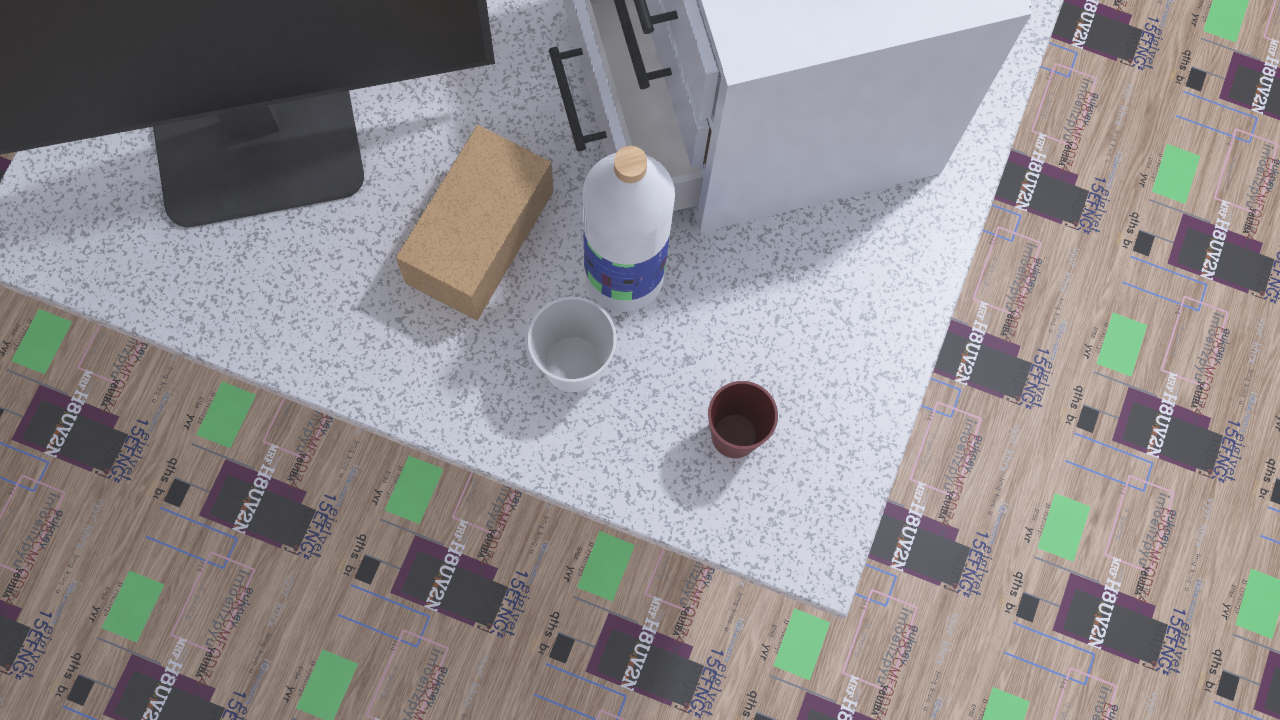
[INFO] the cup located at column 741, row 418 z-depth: 1.61 meters.
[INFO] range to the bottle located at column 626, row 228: 1.41 meters.
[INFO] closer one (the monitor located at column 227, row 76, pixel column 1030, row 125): The monitor located at column 227, row 76.
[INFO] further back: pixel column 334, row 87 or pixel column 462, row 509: Pixel column 462, row 509.
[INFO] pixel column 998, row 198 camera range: 2.61 meters.
